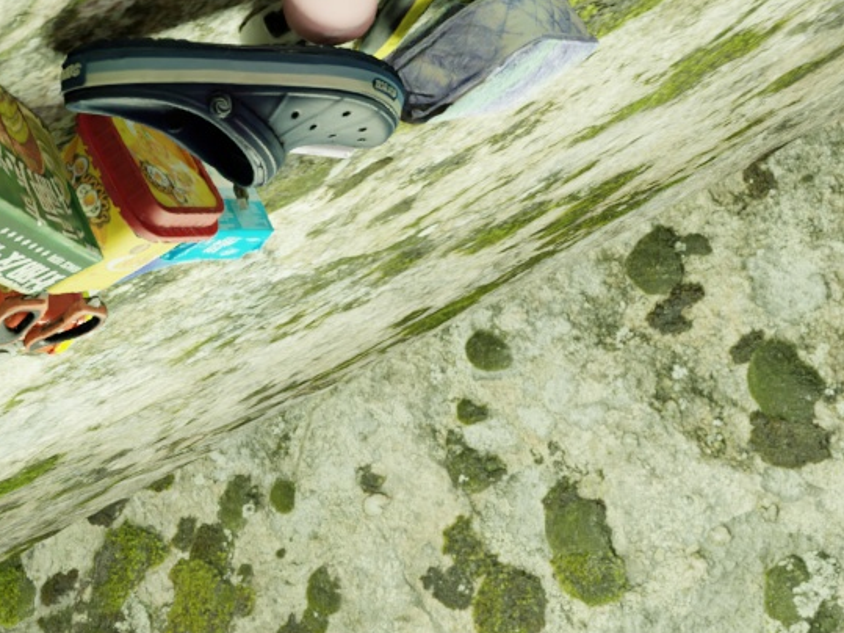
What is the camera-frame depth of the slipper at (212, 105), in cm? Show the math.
Edges: (65, 105), (401, 120)
Physical size parallel to the image plane ≈ 22.6 cm
Apparent size = sqrt((401 - 65)^2 + (120 - 105)^2) = 336 px
Focal length ≈ 1440 px
Distance = focal length * physical size / apparent size = 1440 * 22.6 / 336 = 96.9 cm
